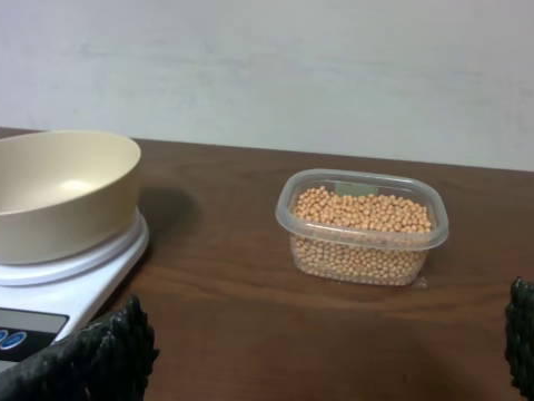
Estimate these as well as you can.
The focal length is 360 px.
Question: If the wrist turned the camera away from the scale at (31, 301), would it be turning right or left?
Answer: right

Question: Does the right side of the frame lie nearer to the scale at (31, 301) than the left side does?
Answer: no

